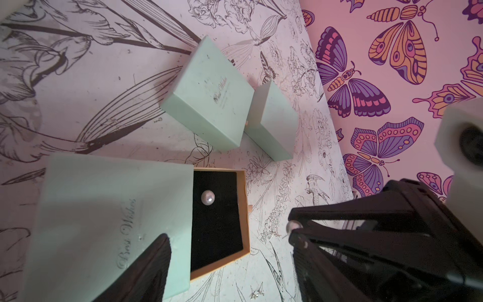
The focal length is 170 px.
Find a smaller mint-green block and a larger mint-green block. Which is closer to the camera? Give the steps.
Smaller mint-green block: pixel (272, 120), depth ≈ 25.6 cm
Larger mint-green block: pixel (208, 101), depth ≈ 17.9 cm
Compare the depths: 17.9 < 25.6
Closer to the camera: larger mint-green block
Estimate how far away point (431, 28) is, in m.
0.420
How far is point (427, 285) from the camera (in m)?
0.093
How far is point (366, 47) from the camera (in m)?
0.506
